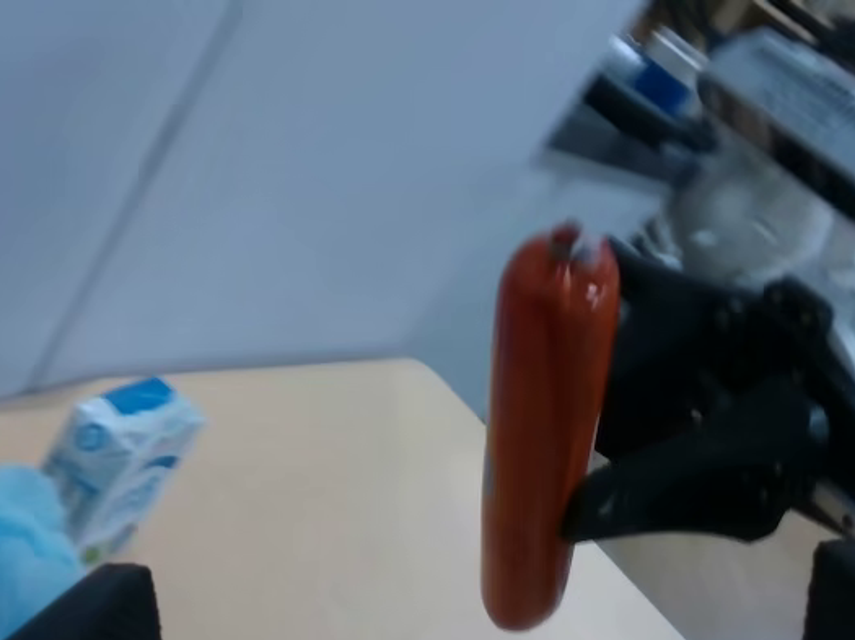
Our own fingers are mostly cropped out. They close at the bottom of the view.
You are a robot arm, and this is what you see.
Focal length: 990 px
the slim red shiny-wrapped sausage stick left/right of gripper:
right
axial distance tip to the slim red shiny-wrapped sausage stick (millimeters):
79
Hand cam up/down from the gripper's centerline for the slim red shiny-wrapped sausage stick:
up
